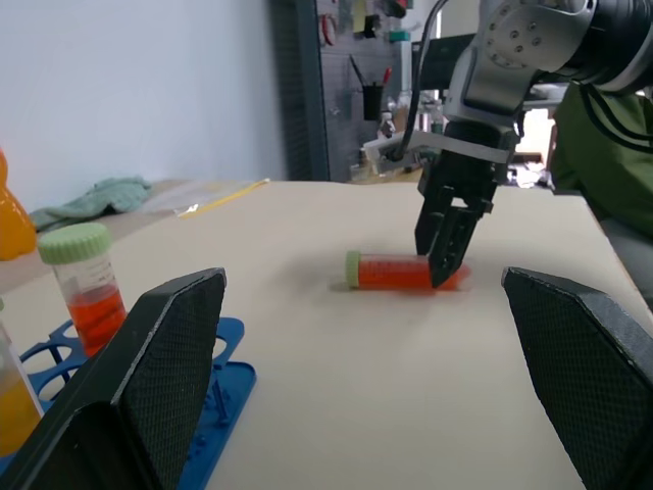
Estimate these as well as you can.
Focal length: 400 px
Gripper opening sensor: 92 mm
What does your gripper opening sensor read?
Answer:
My gripper opening sensor reads 92 mm.
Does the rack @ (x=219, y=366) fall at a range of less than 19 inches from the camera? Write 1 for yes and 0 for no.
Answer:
1
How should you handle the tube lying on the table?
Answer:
Grip it gently around its body and lift it steadily, so that it doesn't roll away or get crushed.
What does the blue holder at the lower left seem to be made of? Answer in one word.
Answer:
Plastic
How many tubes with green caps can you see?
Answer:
Two tubes
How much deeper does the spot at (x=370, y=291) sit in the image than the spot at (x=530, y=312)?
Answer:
11.1 inches
